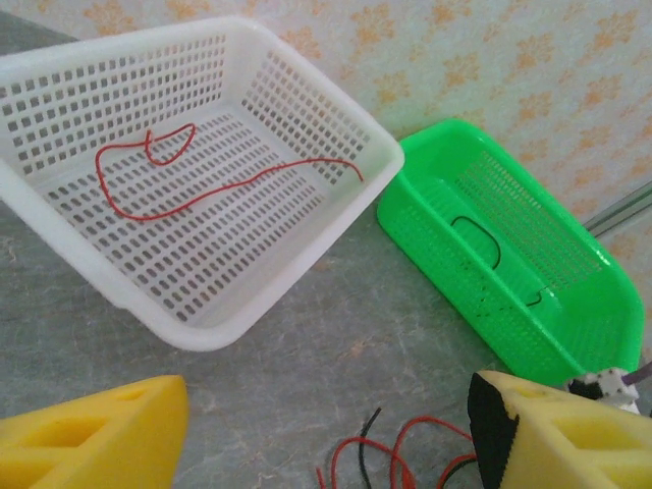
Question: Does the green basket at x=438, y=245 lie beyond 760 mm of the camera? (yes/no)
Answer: No

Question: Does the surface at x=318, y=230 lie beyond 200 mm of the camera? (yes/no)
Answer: Yes

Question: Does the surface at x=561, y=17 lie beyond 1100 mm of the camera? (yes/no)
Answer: No

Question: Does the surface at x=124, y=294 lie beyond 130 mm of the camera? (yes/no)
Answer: Yes

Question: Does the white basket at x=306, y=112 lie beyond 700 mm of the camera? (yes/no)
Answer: No

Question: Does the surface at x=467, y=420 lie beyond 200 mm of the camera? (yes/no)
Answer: Yes

